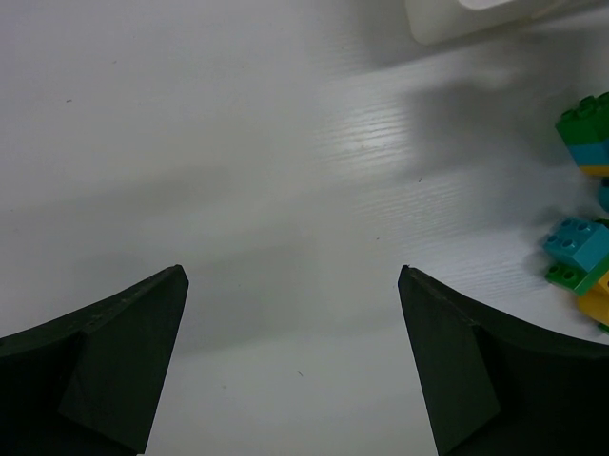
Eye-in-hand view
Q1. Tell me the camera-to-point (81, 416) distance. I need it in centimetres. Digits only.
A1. 8.1

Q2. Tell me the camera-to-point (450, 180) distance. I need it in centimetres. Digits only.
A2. 28.0

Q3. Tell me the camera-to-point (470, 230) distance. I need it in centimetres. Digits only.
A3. 28.8

